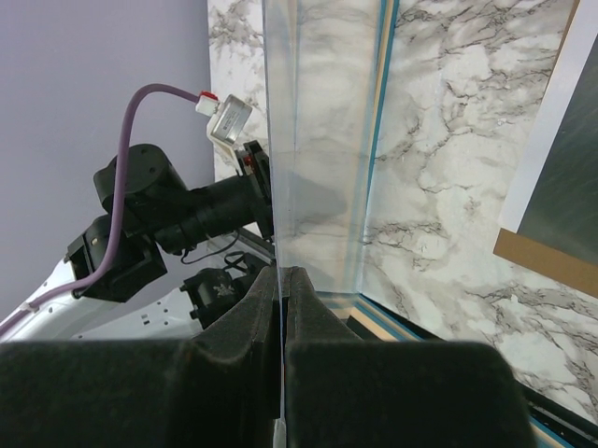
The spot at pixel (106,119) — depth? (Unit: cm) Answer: 67.7 cm
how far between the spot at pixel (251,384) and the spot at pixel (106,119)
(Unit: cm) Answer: 75.2 cm
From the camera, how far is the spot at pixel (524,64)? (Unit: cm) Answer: 27.0 cm
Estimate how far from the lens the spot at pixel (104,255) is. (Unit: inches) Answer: 13.8 in
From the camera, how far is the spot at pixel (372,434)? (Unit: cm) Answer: 2.9 cm
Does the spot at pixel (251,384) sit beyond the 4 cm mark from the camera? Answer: yes
